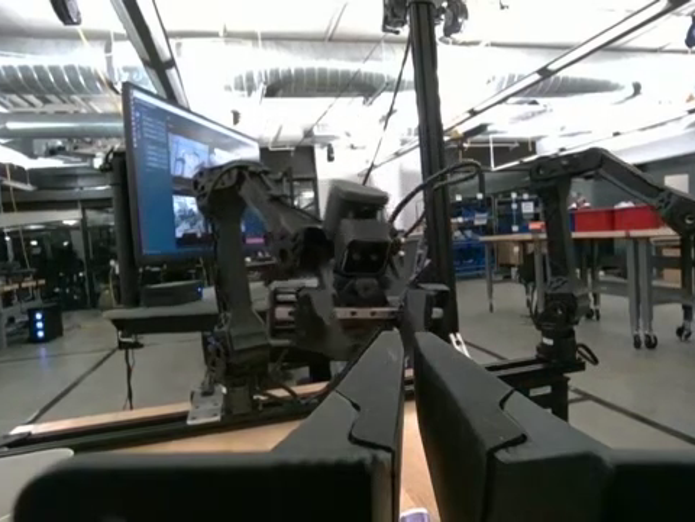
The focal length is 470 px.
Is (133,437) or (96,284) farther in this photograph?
(96,284)

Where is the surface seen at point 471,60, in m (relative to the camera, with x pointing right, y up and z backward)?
(1.162, 1.880, -4.372)

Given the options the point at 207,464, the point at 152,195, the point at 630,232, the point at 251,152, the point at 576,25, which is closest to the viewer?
the point at 207,464

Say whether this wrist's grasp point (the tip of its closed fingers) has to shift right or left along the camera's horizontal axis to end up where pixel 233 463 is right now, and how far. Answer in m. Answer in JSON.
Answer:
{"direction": "left", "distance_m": 0.022}

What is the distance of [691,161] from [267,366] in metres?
5.775

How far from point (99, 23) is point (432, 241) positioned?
161.26 inches

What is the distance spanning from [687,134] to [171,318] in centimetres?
575.4

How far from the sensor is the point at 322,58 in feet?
13.824

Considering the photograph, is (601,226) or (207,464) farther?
(601,226)

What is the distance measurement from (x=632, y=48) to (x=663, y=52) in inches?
14.45

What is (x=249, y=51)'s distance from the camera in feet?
13.572

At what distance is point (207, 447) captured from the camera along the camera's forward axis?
0.679 meters

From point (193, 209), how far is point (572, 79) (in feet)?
14.915

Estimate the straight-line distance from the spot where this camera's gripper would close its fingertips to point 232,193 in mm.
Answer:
654

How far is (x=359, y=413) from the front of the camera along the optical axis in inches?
2.67

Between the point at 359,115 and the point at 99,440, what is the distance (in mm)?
4820

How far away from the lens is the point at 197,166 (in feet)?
4.436

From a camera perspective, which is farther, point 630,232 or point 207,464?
point 630,232

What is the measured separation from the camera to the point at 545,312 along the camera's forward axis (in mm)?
872

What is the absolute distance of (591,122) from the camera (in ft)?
17.408

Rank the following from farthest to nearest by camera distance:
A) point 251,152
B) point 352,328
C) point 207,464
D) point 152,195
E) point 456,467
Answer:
point 251,152
point 152,195
point 352,328
point 456,467
point 207,464

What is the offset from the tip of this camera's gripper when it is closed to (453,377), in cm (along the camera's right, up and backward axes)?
(0.5, 0.0, 2.9)

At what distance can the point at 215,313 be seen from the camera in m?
1.134

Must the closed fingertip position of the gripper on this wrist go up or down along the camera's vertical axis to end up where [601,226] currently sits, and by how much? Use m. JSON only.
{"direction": "up", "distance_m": 0.276}

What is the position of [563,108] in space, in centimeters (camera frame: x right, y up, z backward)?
(246.4, 173.8, -526.3)

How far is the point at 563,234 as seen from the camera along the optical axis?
0.827 meters

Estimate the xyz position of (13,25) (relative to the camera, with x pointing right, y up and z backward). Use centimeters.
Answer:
(-263.9, 186.1, -377.8)
